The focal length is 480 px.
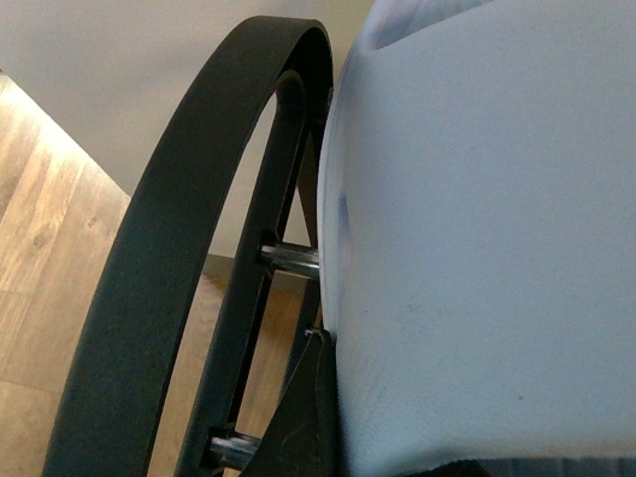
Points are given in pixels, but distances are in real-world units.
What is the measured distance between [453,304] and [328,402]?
0.93 inches

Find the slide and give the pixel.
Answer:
[499, 190]

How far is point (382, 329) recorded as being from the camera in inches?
2.79

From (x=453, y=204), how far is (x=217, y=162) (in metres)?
0.04

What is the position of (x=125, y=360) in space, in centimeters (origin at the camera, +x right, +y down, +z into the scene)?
(-3.0, 1.9, 7.3)

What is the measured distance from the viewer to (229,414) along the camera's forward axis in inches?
4.91

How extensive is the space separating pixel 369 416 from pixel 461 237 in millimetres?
28

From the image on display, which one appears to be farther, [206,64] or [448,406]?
[206,64]

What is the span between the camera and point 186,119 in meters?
0.09

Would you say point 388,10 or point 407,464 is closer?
point 407,464

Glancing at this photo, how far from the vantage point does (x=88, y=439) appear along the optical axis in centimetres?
7.0

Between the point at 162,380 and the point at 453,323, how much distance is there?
0.143 ft

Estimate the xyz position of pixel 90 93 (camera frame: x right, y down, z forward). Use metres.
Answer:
(-0.139, -0.089, 0.287)

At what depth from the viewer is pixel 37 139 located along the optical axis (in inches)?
31.14

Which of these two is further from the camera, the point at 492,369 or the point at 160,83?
the point at 160,83

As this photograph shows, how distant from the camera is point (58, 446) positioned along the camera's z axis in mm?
70

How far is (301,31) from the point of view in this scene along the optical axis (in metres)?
0.11

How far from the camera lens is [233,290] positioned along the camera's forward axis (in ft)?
0.43
